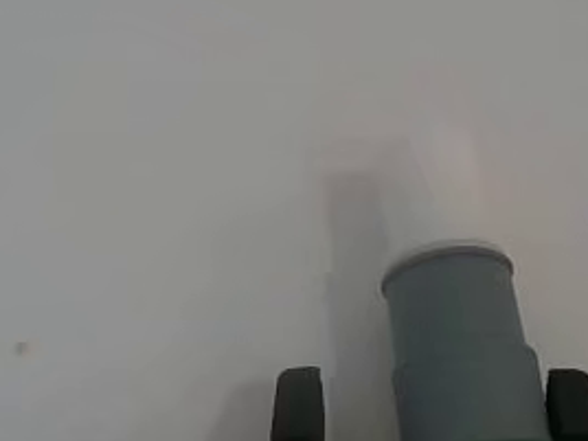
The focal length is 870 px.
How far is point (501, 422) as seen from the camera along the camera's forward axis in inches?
5.68

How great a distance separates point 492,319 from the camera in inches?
6.10

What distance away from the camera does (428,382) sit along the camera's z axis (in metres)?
0.15

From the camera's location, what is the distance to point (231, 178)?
19.9cm

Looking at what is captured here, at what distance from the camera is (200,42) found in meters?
0.21
